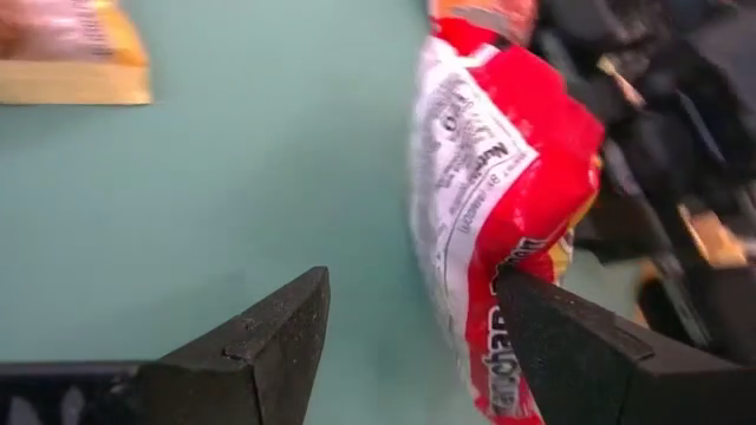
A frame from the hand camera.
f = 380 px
Going by the picture from the wrist, should the gripper shift up or shift down to point at the yellow packet at pixel (72, 51)?

Looks like up.

Is the yellow packet at pixel (72, 51) right of the gripper or left of it?

Hmm, left.

Camera-to-yellow packet at pixel (72, 51) range? No need to be exact.

It's roughly 11cm from the lens.

